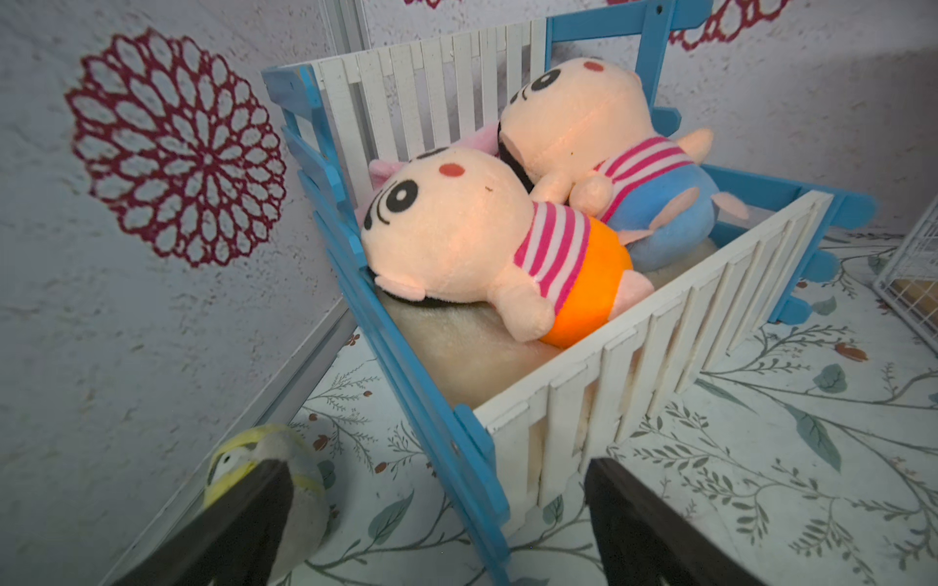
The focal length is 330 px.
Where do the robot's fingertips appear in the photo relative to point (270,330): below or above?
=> The robot's fingertips appear below point (270,330) in the photo.
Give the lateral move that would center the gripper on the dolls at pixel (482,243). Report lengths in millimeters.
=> 20 mm right to line up with the dolls at pixel (482,243).
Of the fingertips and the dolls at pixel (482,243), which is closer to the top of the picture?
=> The dolls at pixel (482,243) is closer to the top edge than the fingertips.
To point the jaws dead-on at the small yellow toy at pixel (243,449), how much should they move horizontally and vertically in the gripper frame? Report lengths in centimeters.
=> The alignment correction needed for the small yellow toy at pixel (243,449) in gripper coordinates is 11.2 cm left and 6.8 cm down.
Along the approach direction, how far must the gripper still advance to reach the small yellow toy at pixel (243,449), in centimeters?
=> Close to 6.2 cm.
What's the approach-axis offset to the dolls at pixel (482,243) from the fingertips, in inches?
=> About 4.3 in.
